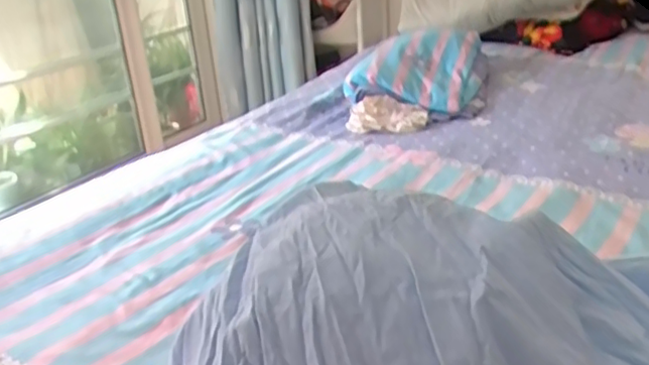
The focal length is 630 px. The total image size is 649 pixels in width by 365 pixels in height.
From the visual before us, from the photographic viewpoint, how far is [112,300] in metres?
0.711

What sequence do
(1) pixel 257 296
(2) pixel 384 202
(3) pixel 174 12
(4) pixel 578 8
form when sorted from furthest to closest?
1. (3) pixel 174 12
2. (4) pixel 578 8
3. (2) pixel 384 202
4. (1) pixel 257 296

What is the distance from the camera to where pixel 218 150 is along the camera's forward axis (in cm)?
110.3

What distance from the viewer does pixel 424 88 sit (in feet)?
4.045

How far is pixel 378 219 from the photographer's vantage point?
42.1 centimetres

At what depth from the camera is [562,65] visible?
1.478 m

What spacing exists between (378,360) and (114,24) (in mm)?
2175

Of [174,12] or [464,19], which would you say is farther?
[174,12]

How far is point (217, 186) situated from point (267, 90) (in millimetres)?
1303

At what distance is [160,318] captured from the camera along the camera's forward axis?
0.676 metres

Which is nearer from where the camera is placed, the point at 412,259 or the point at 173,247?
the point at 412,259

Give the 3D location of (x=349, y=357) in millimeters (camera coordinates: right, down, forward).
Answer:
(14, 98, 353)

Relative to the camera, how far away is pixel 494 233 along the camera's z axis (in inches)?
15.82

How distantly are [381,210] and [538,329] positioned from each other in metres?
0.130

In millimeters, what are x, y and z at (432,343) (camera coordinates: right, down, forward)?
(59, 88, 344)

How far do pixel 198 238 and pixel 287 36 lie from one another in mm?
1467

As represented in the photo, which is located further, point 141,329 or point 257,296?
point 141,329

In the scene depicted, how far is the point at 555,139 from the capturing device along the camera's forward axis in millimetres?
1064

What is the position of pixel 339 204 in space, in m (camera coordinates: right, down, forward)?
(0.010, 0.015, 0.446)

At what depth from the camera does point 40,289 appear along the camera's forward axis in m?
0.745

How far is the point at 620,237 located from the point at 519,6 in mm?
894

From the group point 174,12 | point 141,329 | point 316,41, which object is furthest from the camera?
point 174,12

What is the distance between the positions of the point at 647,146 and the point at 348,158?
48.2cm
